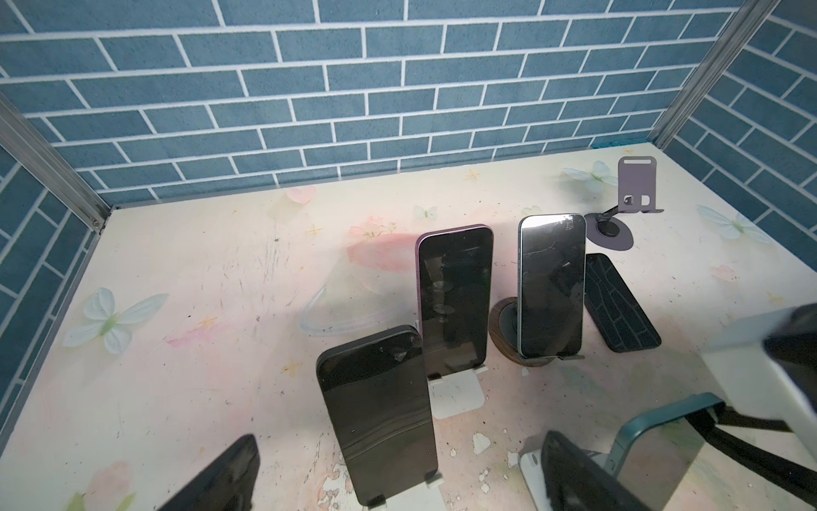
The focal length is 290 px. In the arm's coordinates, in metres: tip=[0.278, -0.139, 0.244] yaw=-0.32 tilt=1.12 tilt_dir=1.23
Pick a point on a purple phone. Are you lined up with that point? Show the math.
Purple phone: pixel (455, 252)
Going straight down, the gripper lands at: (387, 478)
Gap right in the image ≈ 0.053 m
Gap up in the image ≈ 0.146 m
Image right, in the arm's axes = (cos(yaw), sin(yaw)) = (cos(-0.32), sin(-0.32)) = (0.949, -0.315)
Image up, in the arm's axes = (-sin(yaw), cos(yaw)) = (0.315, 0.949)
Move = gap right × image right + gap up × image up = 0.053 × (0.949, -0.315) + 0.146 × (0.315, 0.949) = (0.096, 0.122) m
New position = tip + move = (0.278, -0.139) + (0.096, 0.122) = (0.374, -0.017) m
Distance to move = √(0.096² + 0.122²) = 0.155 m
Lined up (within 0.02 m)? 0.155 ≥ 0.02, so no
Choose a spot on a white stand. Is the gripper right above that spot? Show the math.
White stand: pixel (424, 494)
Going straight down, the gripper lands at: (387, 478)
Gap right in the image ≈ 0.037 m
Gap up in the image ≈ -0.008 m
Image right, in the arm's axes = (cos(yaw), sin(yaw)) = (cos(-0.32), sin(-0.32)) = (0.949, -0.315)
Image up, in the arm's axes = (-sin(yaw), cos(yaw)) = (0.315, 0.949)
Move = gap right × image right + gap up × image up = 0.037 × (0.949, -0.315) + (-0.008) × (0.315, 0.949) = (0.033, -0.019) m
New position = tip + move = (0.278, -0.139) + (0.033, -0.019) = (0.311, -0.158) m
Distance to move = √(0.033² + (-0.019)²) = 0.038 m
Lined up (within 0.02 m)? 0.038 ≥ 0.02, so no
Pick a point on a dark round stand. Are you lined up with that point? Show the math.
Dark round stand: pixel (503, 313)
Going straight down, the gripper lands at: (387, 478)
Gap right in the image ≈ 0.152 m
Gap up in the image ≈ 0.176 m
Image right, in the arm's axes = (cos(yaw), sin(yaw)) = (cos(-0.32), sin(-0.32)) = (0.949, -0.315)
Image up, in the arm's axes = (-sin(yaw), cos(yaw)) = (0.315, 0.949)
Move = gap right × image right + gap up × image up = 0.152 × (0.949, -0.315) + 0.176 × (0.315, 0.949) = (0.200, 0.119) m
New position = tip + move = (0.278, -0.139) + (0.200, 0.119) = (0.478, -0.020) m
Distance to move = √(0.200² + 0.119²) = 0.233 m
Lined up (within 0.02 m)? 0.233 ≥ 0.02, so no
